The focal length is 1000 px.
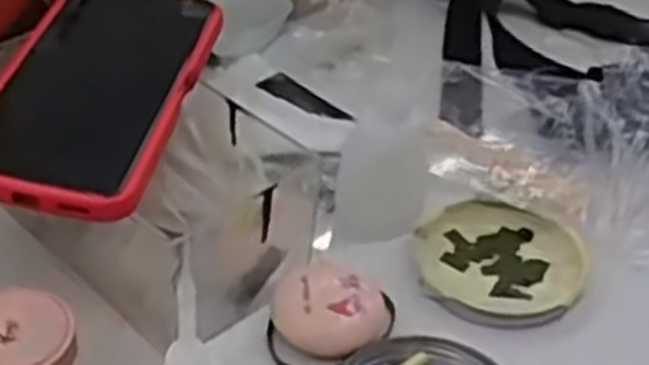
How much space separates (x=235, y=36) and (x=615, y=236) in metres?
0.248

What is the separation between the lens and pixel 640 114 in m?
0.554

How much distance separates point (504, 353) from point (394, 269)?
72mm

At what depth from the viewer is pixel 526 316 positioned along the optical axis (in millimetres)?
461

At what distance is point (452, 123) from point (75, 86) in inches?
9.44

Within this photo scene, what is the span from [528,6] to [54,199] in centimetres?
41.0

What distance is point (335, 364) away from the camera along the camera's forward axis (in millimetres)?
432

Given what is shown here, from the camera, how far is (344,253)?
0.498m

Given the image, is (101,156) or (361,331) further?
(101,156)

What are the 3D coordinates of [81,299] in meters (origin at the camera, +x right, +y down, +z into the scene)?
(-0.113, 0.055, 0.456)

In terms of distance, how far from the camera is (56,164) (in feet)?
2.159

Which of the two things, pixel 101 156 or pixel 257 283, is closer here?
pixel 257 283

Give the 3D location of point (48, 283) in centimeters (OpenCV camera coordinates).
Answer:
(-13.2, 4.8, 46.4)

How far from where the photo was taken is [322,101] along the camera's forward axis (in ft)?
1.917

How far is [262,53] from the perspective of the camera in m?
0.624

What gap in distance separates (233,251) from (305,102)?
6.69 inches

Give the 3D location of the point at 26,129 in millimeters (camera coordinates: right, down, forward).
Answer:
(-196, -35, 642)

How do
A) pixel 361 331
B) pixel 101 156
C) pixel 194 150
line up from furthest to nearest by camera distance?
pixel 101 156
pixel 194 150
pixel 361 331

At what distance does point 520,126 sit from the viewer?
0.549 m

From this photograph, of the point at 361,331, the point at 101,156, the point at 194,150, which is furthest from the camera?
the point at 101,156

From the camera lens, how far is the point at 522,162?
20.88 inches

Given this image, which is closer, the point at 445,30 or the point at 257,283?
the point at 257,283

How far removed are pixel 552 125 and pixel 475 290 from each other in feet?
0.372
